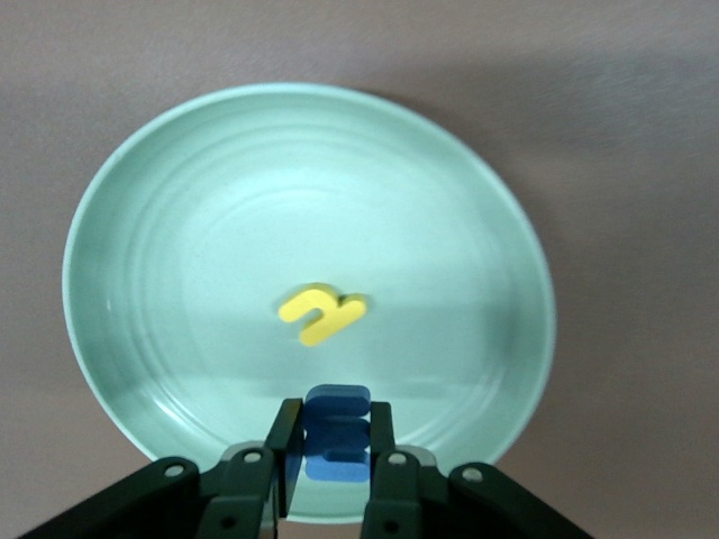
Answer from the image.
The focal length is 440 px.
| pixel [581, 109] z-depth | 16.4cm. |
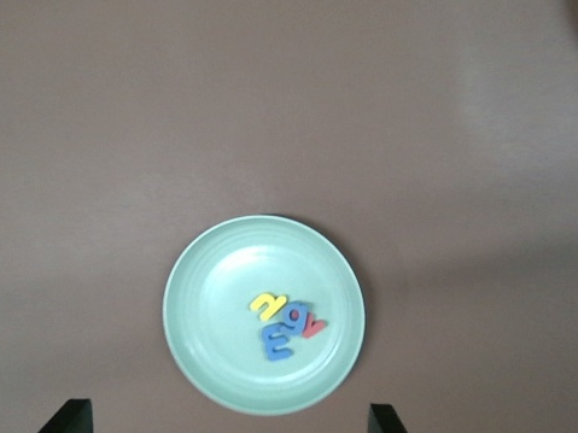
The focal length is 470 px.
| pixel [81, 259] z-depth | 49.7cm. |
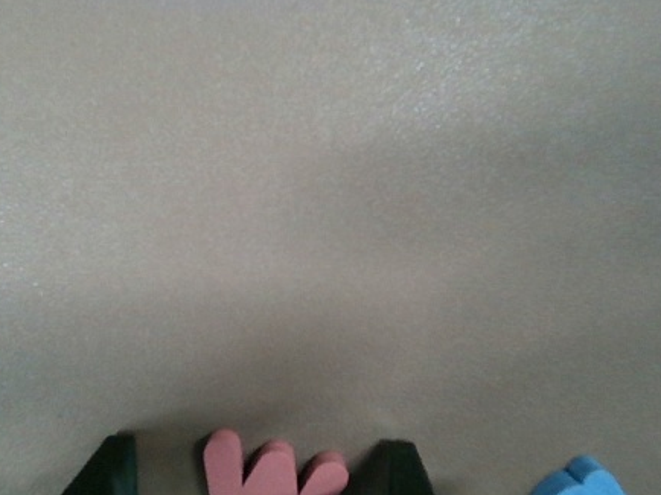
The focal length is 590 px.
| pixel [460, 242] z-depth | 14.9cm. |
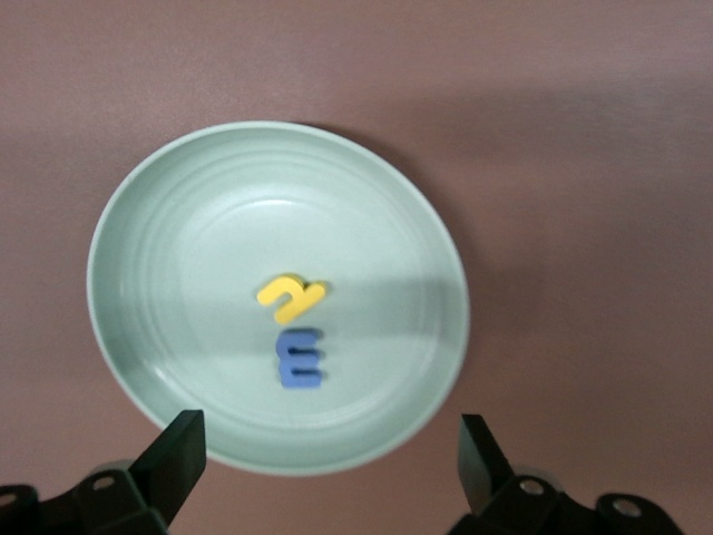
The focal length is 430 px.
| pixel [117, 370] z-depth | 24.1cm. |
